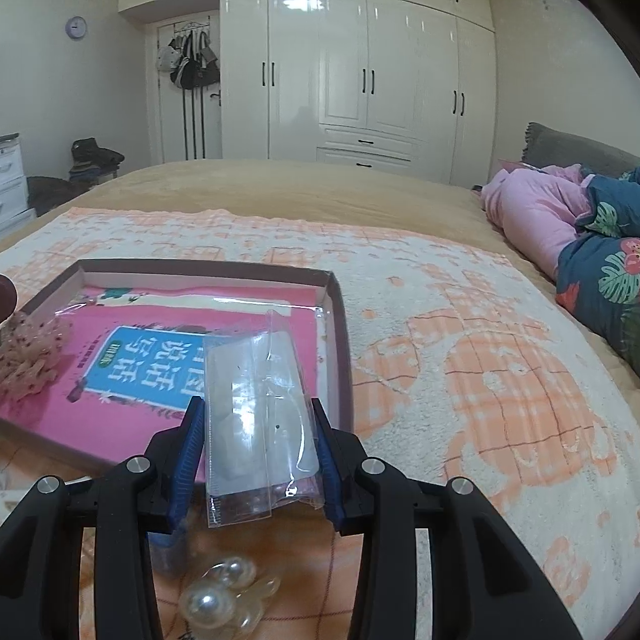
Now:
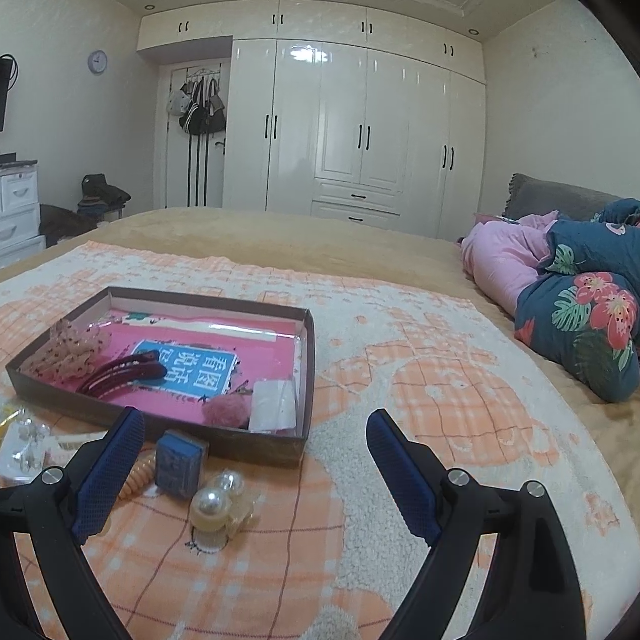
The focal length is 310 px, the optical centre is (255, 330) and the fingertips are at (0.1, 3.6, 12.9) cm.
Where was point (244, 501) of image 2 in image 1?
[256, 593]
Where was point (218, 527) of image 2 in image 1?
[220, 627]
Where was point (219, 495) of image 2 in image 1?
[218, 594]
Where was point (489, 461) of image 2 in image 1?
[555, 476]
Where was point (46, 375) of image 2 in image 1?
out of view
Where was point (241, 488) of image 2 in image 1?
[250, 575]
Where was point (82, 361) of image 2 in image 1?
[37, 370]
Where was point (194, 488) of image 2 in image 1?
[183, 561]
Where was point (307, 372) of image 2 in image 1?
[339, 364]
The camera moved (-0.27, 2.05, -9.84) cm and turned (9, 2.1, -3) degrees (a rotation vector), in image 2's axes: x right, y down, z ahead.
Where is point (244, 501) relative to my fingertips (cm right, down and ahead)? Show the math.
Match in image 1: (256, 593)
Lens distortion: too large to triangulate
Depth ~ 17.6 cm
Right of the camera ~ -0.7 cm
Down from the camera ~ 10.9 cm
From the fingertips = (right, down, depth) - fingertips = (-0.7, 10.9, 17.6) - (0.1, 3.6, 12.9) = (-0.8, 7.3, 4.7) cm
Between the fingers? no
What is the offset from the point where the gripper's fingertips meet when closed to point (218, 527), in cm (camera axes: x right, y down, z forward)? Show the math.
Match in image 1: (220, 627)
Lens distortion: too large to triangulate
Depth ~ 16.5 cm
Right of the camera ~ -2.3 cm
Down from the camera ~ 12.4 cm
From the fingertips = (right, down, depth) - fingertips = (-2.3, 12.4, 16.5) - (0.1, 3.6, 12.9) = (-2.4, 8.8, 3.6) cm
Between the fingers? no
